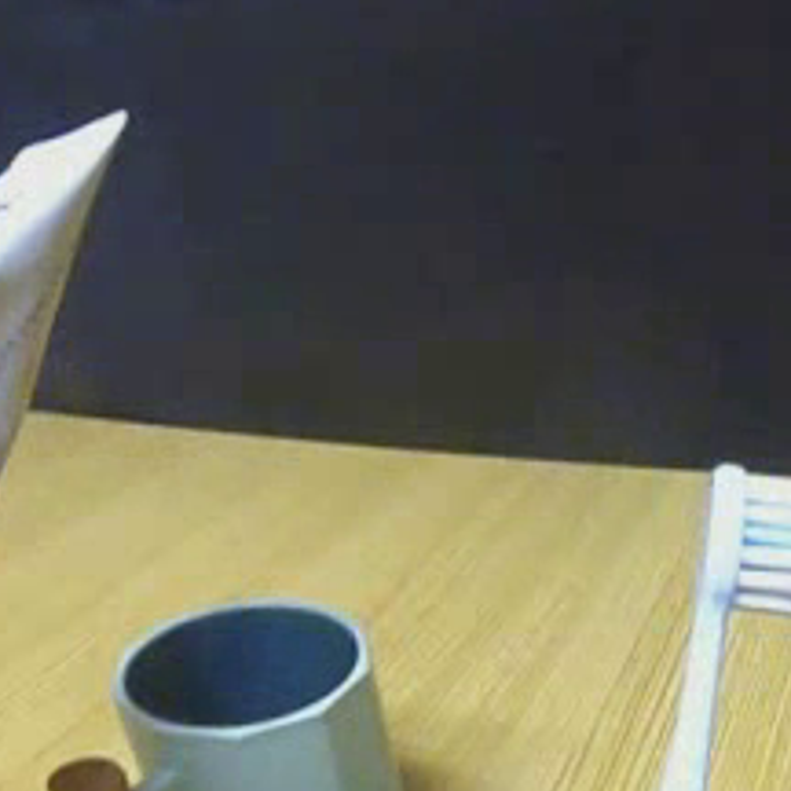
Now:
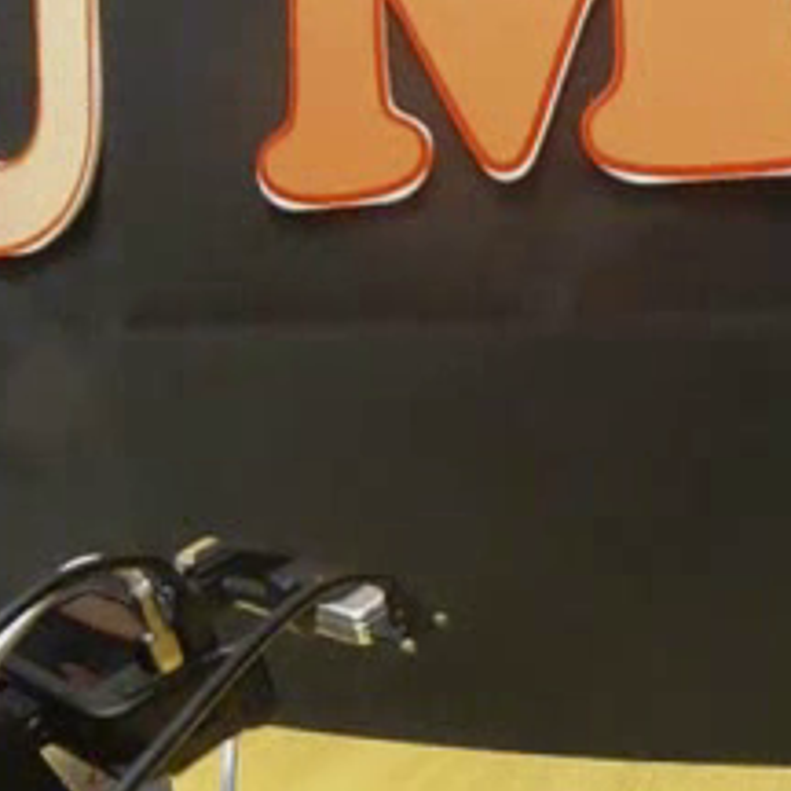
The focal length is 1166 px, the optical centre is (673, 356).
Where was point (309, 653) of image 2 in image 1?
[363, 347]
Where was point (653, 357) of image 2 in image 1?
[790, 9]
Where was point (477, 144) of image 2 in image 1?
out of view
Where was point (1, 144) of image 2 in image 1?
out of view
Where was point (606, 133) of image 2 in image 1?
out of view
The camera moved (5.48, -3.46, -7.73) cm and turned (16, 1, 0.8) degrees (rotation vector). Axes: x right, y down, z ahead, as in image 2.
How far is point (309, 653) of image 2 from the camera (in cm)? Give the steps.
In image 1: (363, 347)
Lens distortion: too large to triangulate
Depth ≈ 73.3 cm
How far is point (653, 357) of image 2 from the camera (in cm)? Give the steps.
In image 1: (790, 9)
Lens distortion: too large to triangulate
Depth ≈ 63.1 cm
